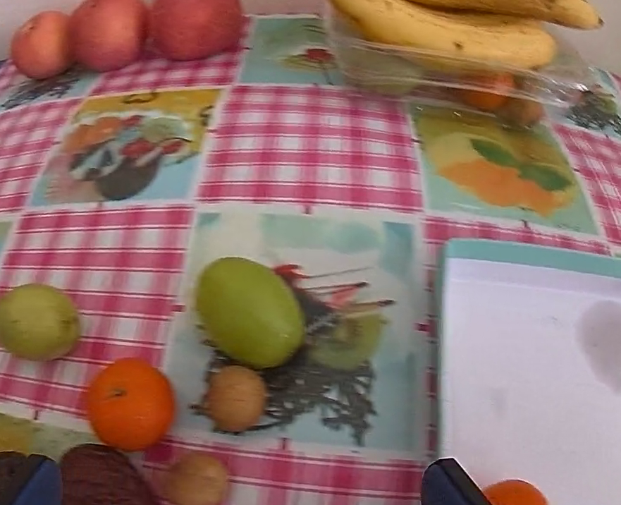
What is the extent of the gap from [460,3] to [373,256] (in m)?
0.20

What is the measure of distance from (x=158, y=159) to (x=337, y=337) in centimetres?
15.4

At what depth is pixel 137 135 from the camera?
0.27m

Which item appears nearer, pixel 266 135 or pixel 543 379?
pixel 543 379

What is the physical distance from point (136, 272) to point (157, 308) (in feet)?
0.08

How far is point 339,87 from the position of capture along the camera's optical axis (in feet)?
0.99

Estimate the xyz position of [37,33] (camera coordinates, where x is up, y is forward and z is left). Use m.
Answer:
(0.214, 0.301, 0.230)

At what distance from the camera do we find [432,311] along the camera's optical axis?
200 mm

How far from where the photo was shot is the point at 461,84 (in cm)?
24.7

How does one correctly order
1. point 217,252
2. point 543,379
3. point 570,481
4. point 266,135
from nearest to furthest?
point 570,481
point 543,379
point 217,252
point 266,135

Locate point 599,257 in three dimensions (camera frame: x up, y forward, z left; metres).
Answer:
(0.005, 0.184, -0.146)

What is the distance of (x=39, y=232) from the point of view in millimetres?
228

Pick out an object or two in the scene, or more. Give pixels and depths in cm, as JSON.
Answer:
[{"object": "counter", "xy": [301, 173], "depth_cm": 24.0}]

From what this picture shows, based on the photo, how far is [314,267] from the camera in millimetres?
211

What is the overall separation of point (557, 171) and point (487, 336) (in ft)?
0.46

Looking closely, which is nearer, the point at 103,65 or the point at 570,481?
the point at 570,481

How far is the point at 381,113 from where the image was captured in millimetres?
280

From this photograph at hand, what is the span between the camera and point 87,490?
12.7 centimetres
